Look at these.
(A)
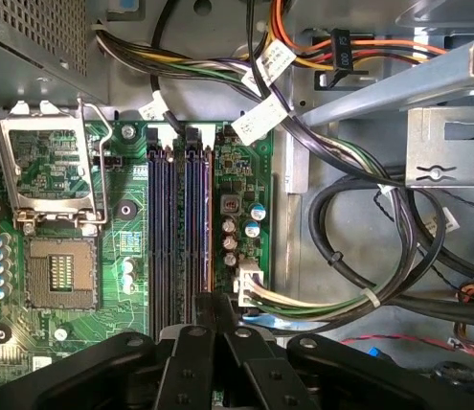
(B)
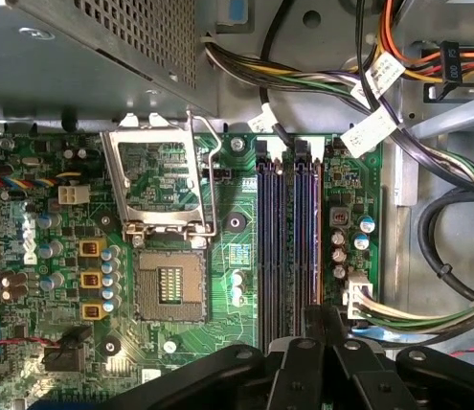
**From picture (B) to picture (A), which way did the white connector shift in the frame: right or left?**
left

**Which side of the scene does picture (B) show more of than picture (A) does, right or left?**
left

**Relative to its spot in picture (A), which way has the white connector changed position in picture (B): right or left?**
right

